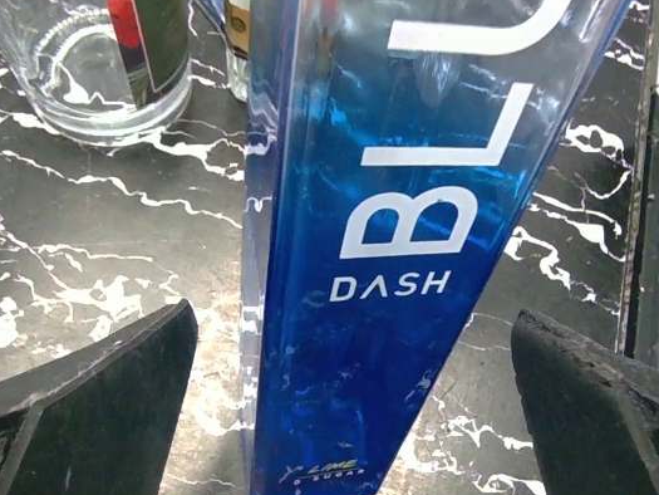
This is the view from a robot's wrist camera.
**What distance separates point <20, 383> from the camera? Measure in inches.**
about 3.7 inches

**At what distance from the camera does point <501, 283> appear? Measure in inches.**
about 12.6 inches

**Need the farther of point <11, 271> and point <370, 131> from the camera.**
point <11, 271>

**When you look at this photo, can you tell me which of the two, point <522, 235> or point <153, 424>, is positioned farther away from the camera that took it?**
point <522, 235>

